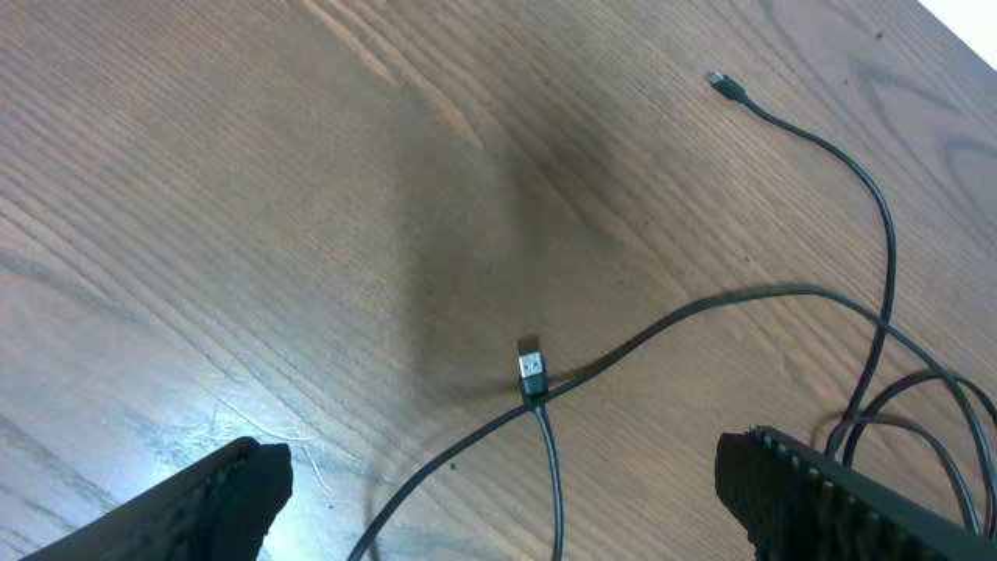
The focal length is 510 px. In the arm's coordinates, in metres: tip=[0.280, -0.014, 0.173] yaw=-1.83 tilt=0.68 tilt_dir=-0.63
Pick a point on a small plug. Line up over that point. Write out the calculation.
Small plug: pixel (722, 83)
Where the gripper would land: (404, 399)
Offset right in the image ≈ 0.209 m
Offset up in the image ≈ 0.215 m
Image right, in the arm's axes = (cos(yaw), sin(yaw)) = (cos(-1.83), sin(-1.83)) = (-0.256, -0.967)
Image up, in the arm's axes = (-sin(yaw), cos(yaw)) = (0.967, -0.256)
Move = offset right × image right + offset up × image up = 0.209 × (-0.256, -0.967) + 0.215 × (0.967, -0.256) = (0.154, -0.257) m
Goal = tip + move = (0.280, -0.014) + (0.154, -0.257) = (0.434, -0.271) m
Length of the move = √(0.154² + (-0.257)²) = 0.300 m
Lined up before the move (within 0.02 m)? 0.300 ≥ 0.02, so no
